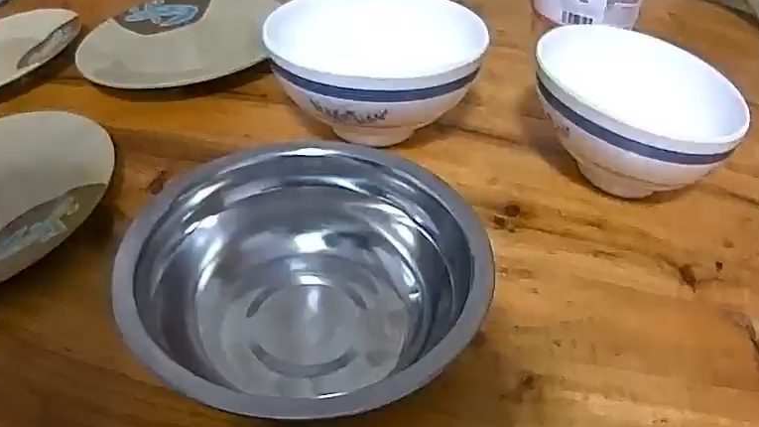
[request] I'm about to grab the grey metal bowl. How wide is it, in cm? Round it.
[reply] 13 cm
